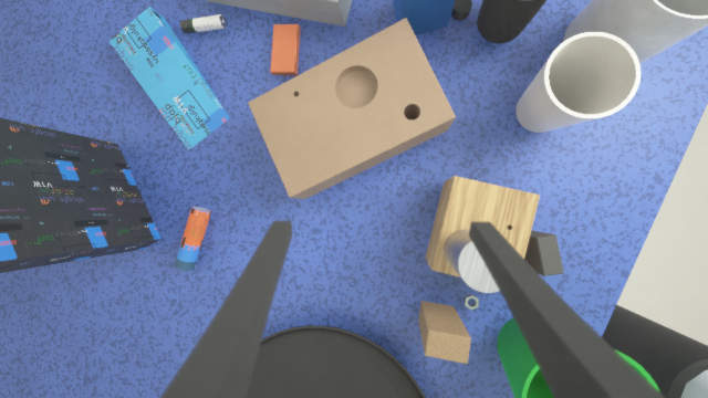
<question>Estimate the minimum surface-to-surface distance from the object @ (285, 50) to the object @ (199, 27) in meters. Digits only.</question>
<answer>0.062</answer>
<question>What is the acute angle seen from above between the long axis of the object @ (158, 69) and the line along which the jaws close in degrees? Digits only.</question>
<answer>55</answer>
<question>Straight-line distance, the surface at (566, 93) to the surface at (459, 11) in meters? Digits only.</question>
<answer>0.134</answer>
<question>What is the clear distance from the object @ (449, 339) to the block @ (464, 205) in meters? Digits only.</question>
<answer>0.041</answer>
